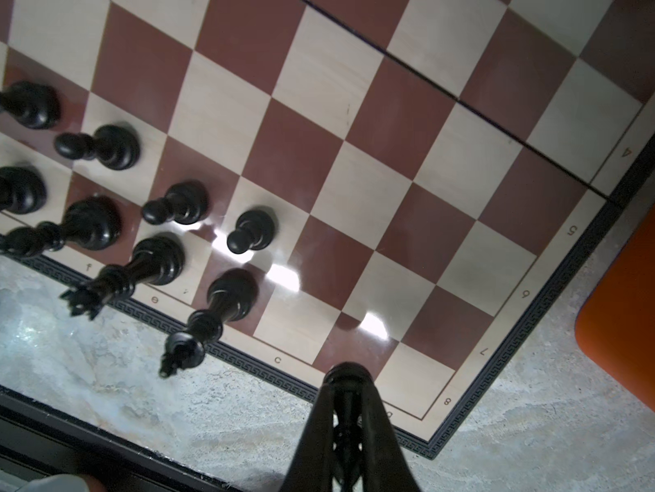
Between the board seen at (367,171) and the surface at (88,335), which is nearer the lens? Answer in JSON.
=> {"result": "board seen at (367,171)"}
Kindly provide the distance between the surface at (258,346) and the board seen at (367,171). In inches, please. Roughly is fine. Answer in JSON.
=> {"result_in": 4}
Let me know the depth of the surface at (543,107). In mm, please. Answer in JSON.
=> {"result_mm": 97}
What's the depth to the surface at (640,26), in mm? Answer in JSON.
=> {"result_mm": 88}
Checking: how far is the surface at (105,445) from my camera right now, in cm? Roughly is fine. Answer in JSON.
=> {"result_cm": 18}
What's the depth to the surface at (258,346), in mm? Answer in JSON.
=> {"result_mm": 134}
